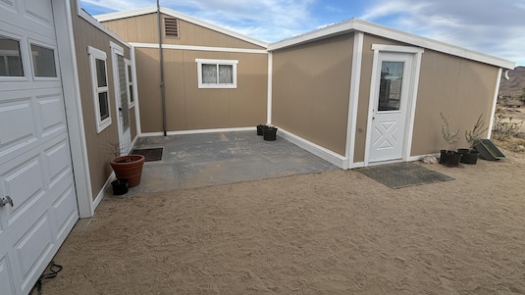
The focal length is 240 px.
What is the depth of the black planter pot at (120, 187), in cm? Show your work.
Edges: (111, 185), (129, 185)
Physical size ~ 26.3 cm
Apparent size = 129 - 111 = 18 px
Depth = focal length * physical size / apparent size = 240 * 26.3 / 18 = 350.7 cm
